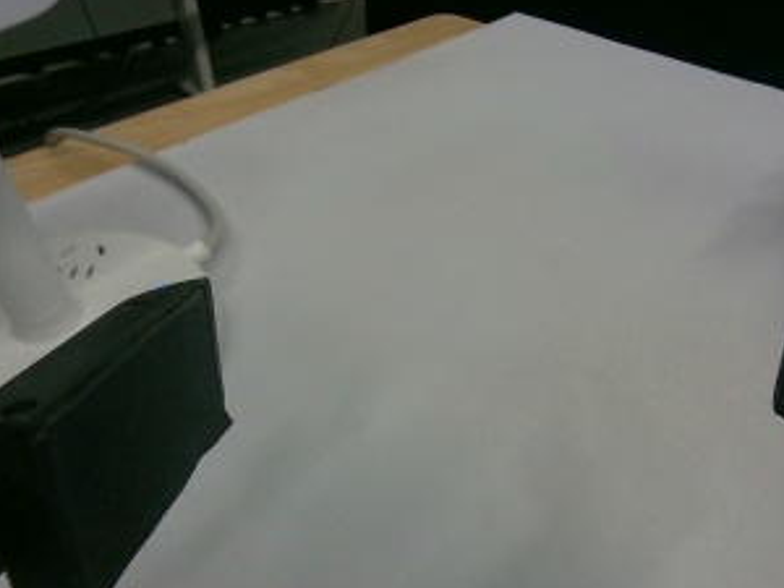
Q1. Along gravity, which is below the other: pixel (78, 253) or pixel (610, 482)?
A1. pixel (610, 482)

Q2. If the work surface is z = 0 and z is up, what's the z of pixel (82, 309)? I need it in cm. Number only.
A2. 3.2

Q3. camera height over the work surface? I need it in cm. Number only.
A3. 19.5

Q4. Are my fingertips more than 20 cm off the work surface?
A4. no

